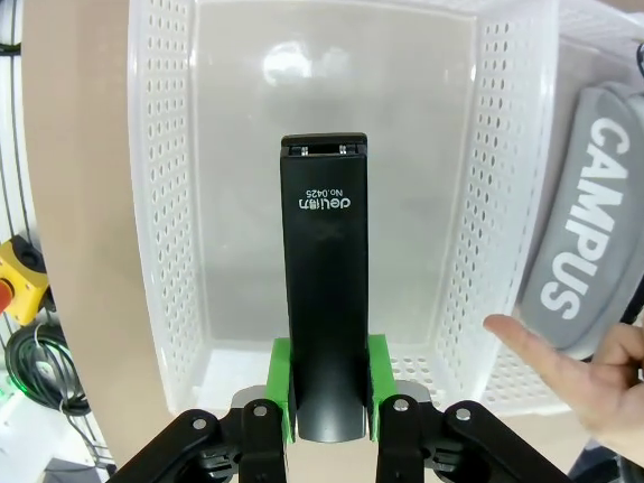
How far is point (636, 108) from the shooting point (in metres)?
0.191

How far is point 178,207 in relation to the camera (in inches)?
9.71

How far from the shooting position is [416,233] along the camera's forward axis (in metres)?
0.286

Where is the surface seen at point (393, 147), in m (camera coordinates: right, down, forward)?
(0.047, -0.062, 0.263)

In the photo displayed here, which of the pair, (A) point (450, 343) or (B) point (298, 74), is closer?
(B) point (298, 74)

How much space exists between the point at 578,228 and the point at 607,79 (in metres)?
0.123

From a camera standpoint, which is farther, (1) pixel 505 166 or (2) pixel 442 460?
(1) pixel 505 166

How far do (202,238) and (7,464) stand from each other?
1.503 ft

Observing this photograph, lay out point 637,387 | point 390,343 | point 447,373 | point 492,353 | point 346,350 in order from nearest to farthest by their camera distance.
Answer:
point 346,350, point 637,387, point 492,353, point 447,373, point 390,343

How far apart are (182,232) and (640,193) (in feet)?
0.992

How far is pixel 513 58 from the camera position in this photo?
7.86 inches

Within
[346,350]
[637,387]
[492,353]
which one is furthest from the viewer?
[492,353]

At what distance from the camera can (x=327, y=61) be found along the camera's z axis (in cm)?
24.0

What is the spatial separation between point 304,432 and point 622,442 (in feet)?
0.539

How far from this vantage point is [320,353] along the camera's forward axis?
129mm

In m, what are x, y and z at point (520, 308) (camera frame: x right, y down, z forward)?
(0.165, 0.056, 0.309)

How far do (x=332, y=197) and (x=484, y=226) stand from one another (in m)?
0.163

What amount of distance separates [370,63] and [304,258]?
0.172 meters

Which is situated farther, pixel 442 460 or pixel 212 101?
pixel 212 101

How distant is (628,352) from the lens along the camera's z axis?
0.545 ft

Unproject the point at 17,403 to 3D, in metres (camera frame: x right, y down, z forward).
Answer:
(-0.444, 0.234, 0.439)

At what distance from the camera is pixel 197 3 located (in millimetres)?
220

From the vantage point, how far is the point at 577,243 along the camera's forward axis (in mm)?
257
